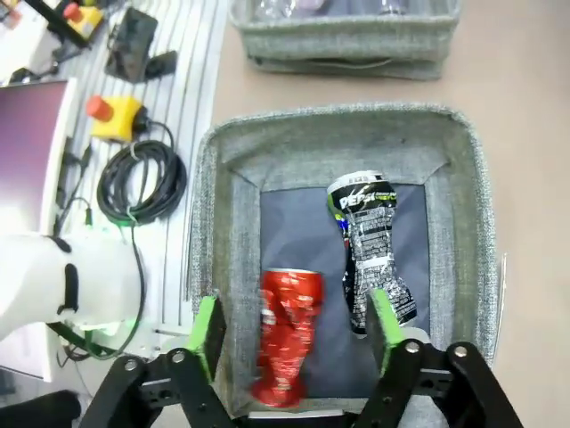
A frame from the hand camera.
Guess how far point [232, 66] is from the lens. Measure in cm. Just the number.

35.2

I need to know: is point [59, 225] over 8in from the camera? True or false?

True

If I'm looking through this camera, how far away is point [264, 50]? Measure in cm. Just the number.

27.8

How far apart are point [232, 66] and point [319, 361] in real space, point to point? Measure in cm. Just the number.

33.7

